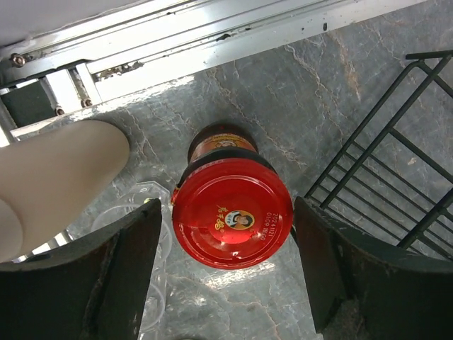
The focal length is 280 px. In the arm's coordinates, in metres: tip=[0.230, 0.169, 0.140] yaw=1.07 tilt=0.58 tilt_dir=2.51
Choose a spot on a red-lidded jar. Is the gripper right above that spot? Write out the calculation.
Red-lidded jar: pixel (231, 200)
Where the gripper would land: (226, 207)
Error right in the picture ≈ 0.003 m
Error up in the picture ≈ 0.005 m
Picture right, in the arm's axes = (cos(yaw), sin(yaw)) = (cos(1.07), sin(1.07)) = (0.480, 0.877)
Picture up, in the arm's axes = (-sin(yaw), cos(yaw)) = (-0.877, 0.480)
Move = error right × picture right + error up × picture up = 0.003 × (0.480, 0.877) + 0.005 × (-0.877, 0.480) = (-0.003, 0.005) m
Goal = tip + move = (0.230, 0.169) + (-0.003, 0.005) = (0.227, 0.174) m
Length of the move = √((-0.003)² + 0.005²) = 0.006 m
Lined up (within 0.02 m)? 0.006 < 0.02, so yes
